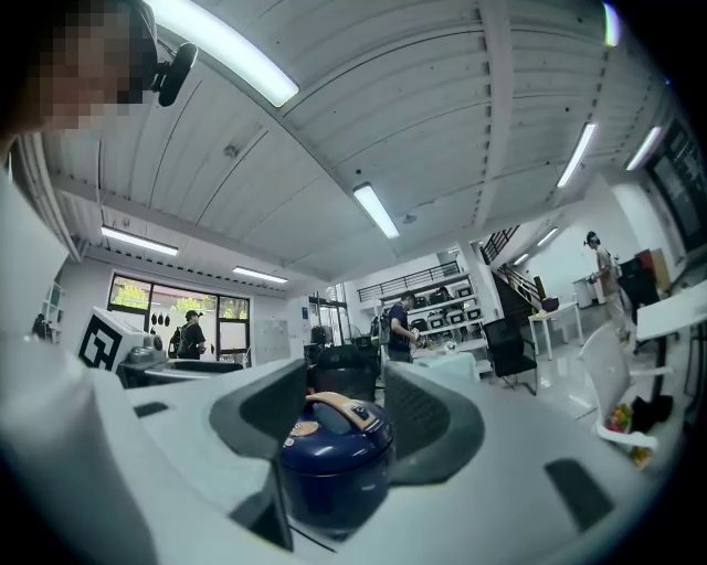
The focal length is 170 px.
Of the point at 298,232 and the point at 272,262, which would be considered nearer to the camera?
the point at 298,232

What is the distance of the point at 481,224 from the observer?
272.3 centimetres

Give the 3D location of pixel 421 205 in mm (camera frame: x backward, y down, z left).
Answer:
(-2331, -1183, -1201)

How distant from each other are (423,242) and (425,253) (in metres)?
0.262

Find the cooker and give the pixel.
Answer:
(337,458)

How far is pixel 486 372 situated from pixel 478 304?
4.069 ft

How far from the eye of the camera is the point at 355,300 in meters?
5.630

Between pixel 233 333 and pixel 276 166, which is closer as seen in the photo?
pixel 276 166

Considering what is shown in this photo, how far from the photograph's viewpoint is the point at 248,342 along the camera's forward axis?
4210 mm

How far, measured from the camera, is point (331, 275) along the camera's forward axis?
4.526m

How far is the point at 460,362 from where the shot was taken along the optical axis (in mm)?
1742

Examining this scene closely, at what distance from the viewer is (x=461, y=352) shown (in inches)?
76.33

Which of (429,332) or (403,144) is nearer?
(403,144)

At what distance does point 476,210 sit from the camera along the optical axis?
250.4cm

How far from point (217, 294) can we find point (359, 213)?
4084mm

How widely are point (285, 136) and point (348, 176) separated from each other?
87.5cm

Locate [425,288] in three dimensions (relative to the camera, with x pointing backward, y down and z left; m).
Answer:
(-3.121, 0.135, -1.623)

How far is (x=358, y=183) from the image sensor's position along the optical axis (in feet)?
6.065
